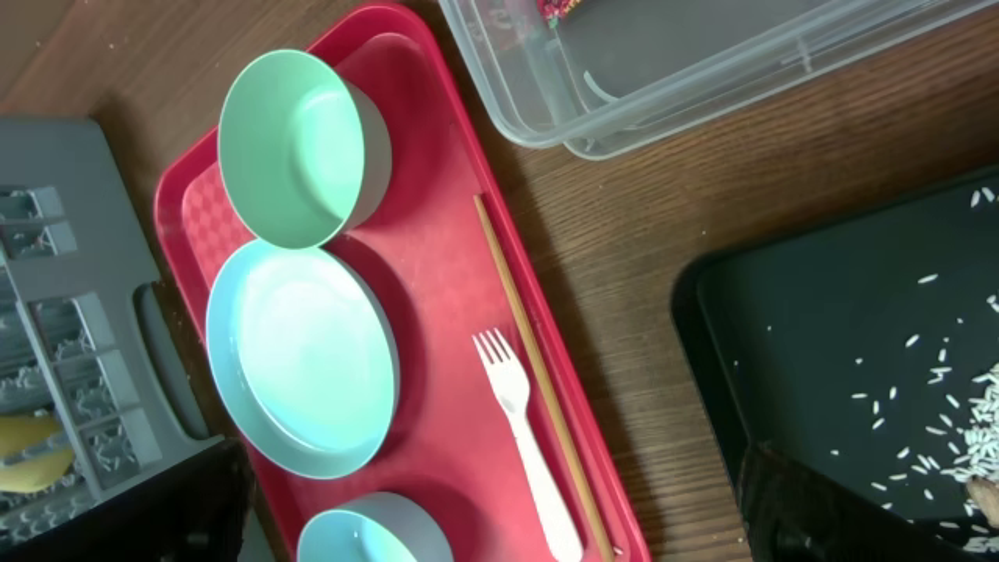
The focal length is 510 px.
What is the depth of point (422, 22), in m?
0.289
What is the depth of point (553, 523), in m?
0.315
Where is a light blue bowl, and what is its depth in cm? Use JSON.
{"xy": [408, 537], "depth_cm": 33.3}
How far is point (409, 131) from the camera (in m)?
0.321
